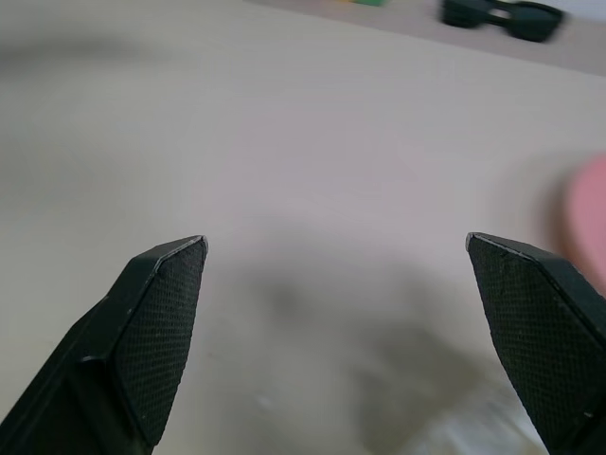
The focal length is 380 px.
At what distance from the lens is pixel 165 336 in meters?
0.073

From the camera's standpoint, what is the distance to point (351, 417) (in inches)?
5.32

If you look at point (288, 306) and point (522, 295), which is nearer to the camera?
point (522, 295)

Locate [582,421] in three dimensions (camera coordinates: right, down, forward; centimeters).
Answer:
(4.6, 3.2, 6.0)

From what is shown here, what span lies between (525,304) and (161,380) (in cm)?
7.3

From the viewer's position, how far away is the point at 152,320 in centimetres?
6.8

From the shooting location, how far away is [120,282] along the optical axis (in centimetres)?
6.8

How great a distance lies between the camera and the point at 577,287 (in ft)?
0.216

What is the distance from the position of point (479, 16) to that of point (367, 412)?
0.494 metres

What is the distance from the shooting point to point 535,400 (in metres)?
0.071

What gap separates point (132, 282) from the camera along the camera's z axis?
0.223ft

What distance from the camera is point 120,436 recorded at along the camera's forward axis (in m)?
0.061

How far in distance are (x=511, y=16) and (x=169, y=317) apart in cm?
53.5

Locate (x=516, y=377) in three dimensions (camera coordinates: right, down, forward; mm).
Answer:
(45, 32, 77)

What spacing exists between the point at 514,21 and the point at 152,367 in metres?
0.540

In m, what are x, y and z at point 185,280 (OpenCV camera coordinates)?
(-0.026, 0.013, 0.086)

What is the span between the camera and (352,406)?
0.138 meters

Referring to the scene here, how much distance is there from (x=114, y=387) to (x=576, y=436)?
75 millimetres

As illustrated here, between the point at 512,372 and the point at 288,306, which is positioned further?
the point at 288,306

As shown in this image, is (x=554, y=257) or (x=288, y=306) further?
(x=288, y=306)
